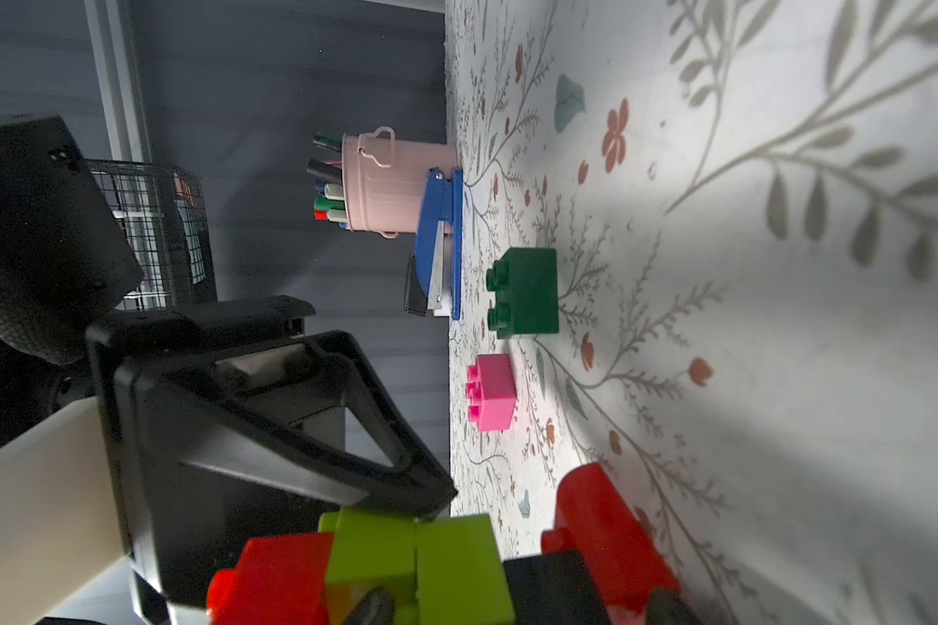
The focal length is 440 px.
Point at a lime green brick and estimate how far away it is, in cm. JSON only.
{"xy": [462, 587], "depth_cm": 9.4}
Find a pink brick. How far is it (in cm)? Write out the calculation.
Location: (488, 389)
Edge pixels: (488, 355), (492, 430)
Apparent span = sqrt((492 - 488)**2 + (430 - 355)**2) = 75 px
Actual span ~ 4.2 cm
Depth = focal length * actual span / apparent span = 440 * 4.2 / 75 = 24.6 cm
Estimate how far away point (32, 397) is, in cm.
17.4
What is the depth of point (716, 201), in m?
0.082
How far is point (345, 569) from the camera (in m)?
0.099
